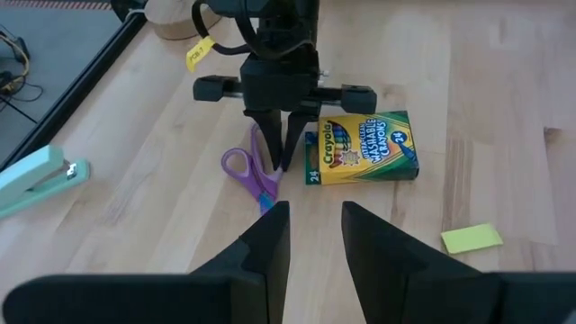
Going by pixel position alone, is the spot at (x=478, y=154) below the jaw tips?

No.

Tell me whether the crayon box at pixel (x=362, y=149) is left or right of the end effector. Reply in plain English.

Compared with the jaws, the crayon box is off to the right.

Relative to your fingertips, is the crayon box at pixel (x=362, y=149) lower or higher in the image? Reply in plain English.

The crayon box at pixel (x=362, y=149) is higher in the image.

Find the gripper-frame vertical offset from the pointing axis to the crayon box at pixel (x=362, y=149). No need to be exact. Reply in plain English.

In the gripper's own frame, the vertical correction needed to align with the crayon box at pixel (x=362, y=149) is 3 centimetres down.

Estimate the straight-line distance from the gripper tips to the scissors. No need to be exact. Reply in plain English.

Measured from the fingertips, the scissors are 23 centimetres away.

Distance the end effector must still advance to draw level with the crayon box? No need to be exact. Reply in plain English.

Only counting the approach direction, the crayon box is forward of the fingertip plane by 19 centimetres.

